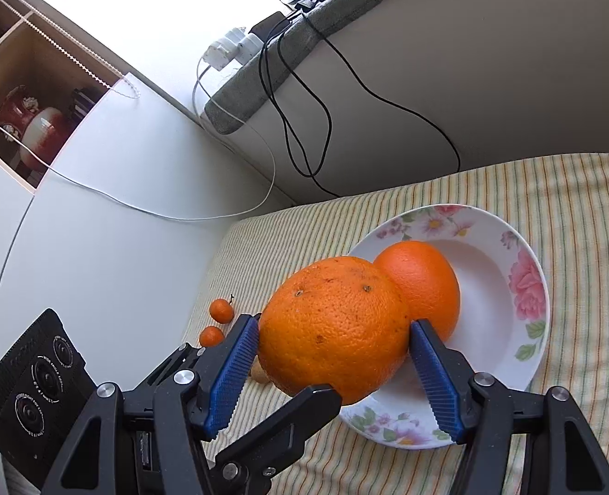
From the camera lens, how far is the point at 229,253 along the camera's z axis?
0.520m

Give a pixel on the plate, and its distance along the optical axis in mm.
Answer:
(532,281), 128 mm

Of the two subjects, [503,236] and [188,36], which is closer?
[503,236]

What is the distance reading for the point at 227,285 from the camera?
18.26 inches

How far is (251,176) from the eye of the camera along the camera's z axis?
0.641 metres

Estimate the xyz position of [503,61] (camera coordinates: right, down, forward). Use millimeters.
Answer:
(224, -220, 216)

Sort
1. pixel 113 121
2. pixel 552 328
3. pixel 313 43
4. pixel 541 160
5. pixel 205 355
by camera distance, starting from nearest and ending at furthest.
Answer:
pixel 205 355 → pixel 552 328 → pixel 541 160 → pixel 313 43 → pixel 113 121

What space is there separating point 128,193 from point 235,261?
25.2cm

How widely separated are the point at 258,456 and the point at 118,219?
20.03 inches

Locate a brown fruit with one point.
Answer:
[260,373]

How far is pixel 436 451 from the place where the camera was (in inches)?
5.44

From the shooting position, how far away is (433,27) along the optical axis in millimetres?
224

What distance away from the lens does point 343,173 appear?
1.726 feet

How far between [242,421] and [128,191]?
1.441 ft

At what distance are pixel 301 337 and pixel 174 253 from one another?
0.489 metres

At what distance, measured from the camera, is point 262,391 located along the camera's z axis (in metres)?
0.284

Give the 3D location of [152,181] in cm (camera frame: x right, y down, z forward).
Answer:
(-30.1, -12.8, 49.0)

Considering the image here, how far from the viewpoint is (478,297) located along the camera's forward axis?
172mm

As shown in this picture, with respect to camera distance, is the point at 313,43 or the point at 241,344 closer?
the point at 241,344
